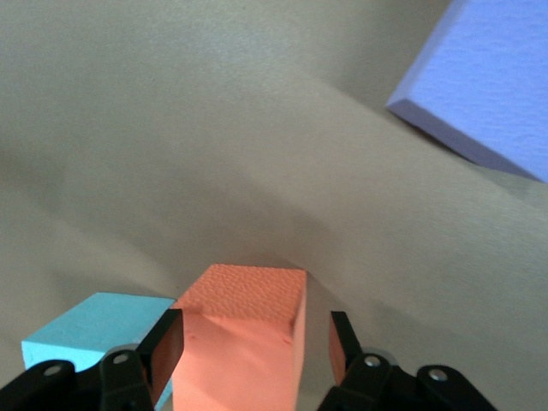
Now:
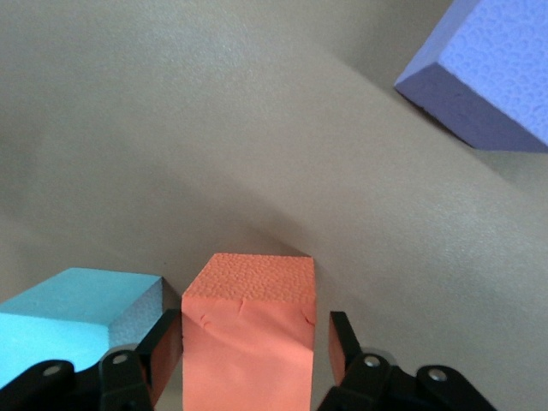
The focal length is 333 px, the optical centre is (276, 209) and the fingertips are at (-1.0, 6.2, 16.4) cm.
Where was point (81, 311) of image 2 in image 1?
[100, 339]
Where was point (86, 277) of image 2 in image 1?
[107, 303]
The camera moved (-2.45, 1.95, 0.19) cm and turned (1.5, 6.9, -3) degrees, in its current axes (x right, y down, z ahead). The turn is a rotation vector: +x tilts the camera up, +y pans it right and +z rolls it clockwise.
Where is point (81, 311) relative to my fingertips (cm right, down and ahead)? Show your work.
In image 1: (100, 339)
Lens distortion: small
Without the rotation = (100, 339) rotated by (-1.5, -6.9, 3) degrees = (35, 348)
Parallax in x = 35 − 81 = -46 px
Pixels from centre = 35 − 276 = -241 px
Depth = (focal length × move right − pixels from centre × move ahead) / parallax = (333 × (-2.45) − (-241) × 0.19) / (-46) = (-815.85 − (-45.79)) / (-46) = -770.06 / (-46) = 16.7 cm
Right of the camera = (x − centre x) × depth / focal length = (81 − 276) × 16.7 / 333 = -9.8 cm
Down from the camera = (y − centre y) × depth / focal length = (311 − 209) × 16.7 / 333 = 5.1 cm
From the fingertips = (right, down, depth) − fingertips = (-9.8, 5.1, 16.7) − (-1.0, 6.2, 16.4) = (-8.8, -1.1, 0.3) cm
Would the fingertips close on that exact spot? no
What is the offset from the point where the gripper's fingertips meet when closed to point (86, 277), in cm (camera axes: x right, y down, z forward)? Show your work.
In image 1: (107, 303)
Lens distortion: small
Without the rotation = (107, 303) rotated by (-1.5, -6.9, 3) degrees = (46, 309)
Parallax in x = 46 − 86 = -40 px
Pixels from centre = 46 − 276 = -230 px
Depth = (focal length × move right − pixels from centre × move ahead) / parallax = (333 × (-2.45) − (-230) × 0.19) / (-40) = (-815.85 − (-43.7)) / (-40) = -772.15 / (-40) = 19.3 cm
Right of the camera ≈ -11.2 cm
Down from the camera ≈ 4.0 cm
From the fingertips = (right, down, depth) − fingertips = (-11.2, 4.0, 19.3) − (-1.0, 6.2, 16.4) = (-10.2, -2.2, 2.9) cm
Would the fingertips close on that exact spot? no
